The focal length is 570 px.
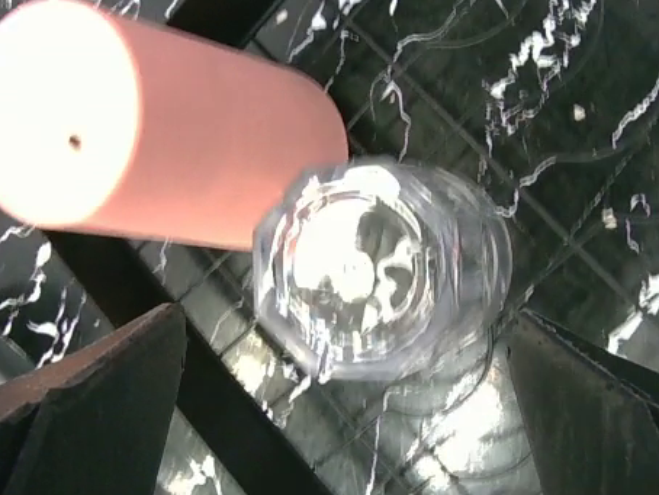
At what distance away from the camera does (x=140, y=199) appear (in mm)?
161

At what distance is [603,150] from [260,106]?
152 millimetres

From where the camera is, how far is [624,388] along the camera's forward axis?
0.088 m

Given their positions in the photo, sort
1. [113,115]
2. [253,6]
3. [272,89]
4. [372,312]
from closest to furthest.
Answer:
[113,115], [372,312], [272,89], [253,6]

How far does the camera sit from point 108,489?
0.345 feet

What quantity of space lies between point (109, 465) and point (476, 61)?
228 mm

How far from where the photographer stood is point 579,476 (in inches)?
4.00

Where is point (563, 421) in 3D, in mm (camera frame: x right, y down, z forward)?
(46, 34, 109)

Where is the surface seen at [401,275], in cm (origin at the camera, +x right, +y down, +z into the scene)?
(2.1, 0.8, 16.3)

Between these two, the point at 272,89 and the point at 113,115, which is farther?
the point at 272,89

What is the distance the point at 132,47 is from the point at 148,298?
16.5cm

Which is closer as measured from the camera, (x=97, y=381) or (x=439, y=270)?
(x=97, y=381)

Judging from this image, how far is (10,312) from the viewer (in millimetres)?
363

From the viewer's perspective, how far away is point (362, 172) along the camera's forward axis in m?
0.164

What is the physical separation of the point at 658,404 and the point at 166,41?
0.484 ft

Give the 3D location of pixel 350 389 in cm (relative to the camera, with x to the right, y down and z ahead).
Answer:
(1.1, 7.2, 28.8)

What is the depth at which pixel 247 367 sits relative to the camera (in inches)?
12.08

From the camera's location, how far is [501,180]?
259mm

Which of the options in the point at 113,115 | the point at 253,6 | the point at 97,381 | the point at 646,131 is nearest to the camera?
the point at 97,381

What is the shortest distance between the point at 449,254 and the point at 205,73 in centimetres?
8.9

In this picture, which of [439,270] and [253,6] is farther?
[253,6]

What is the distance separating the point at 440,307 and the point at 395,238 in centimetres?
2.3

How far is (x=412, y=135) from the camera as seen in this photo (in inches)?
10.72
